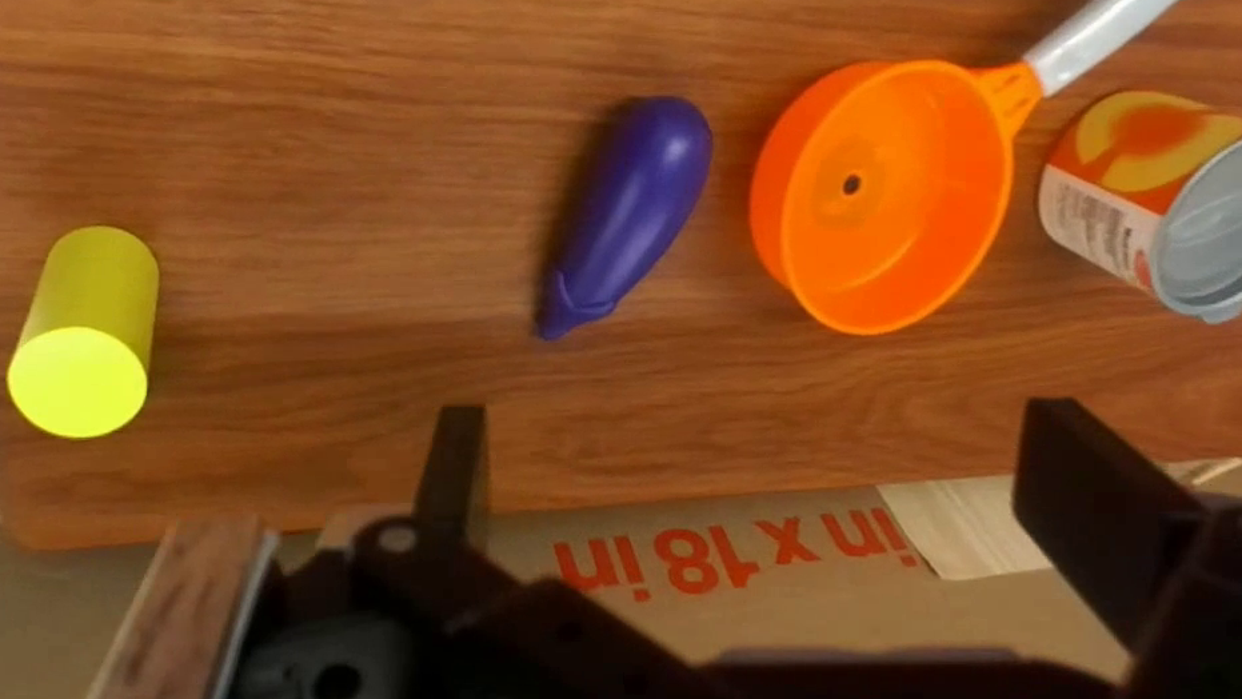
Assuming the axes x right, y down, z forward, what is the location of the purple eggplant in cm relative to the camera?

1.5, -3.7, 28.1

